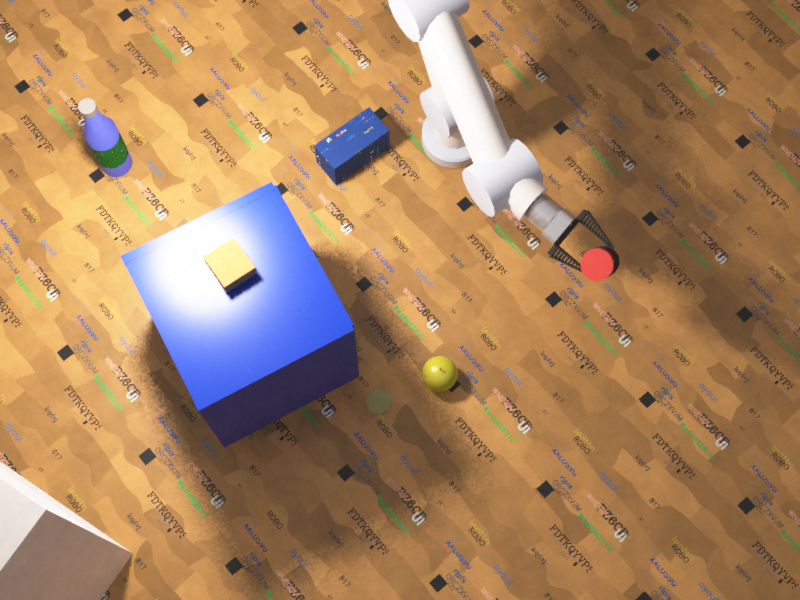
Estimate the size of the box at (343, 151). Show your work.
Actual size: about 14.0 cm
Edges: (322, 167), (383, 124)
Size in the image = sqrt((383 - 322)^2 + (167 - 124)^2) = 75 px
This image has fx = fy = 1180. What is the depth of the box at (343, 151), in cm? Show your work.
Distance = focal length * actual size / size in the image = 1180 * 14.0 / 75 = 220.3 cm
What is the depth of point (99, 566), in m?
1.88
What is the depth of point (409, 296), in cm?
216.5
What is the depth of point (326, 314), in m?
1.85
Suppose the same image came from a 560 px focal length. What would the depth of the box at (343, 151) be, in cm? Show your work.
Distance = focal length * actual size / size in the image = 560 * 14.0 / 75 = 104.5 cm
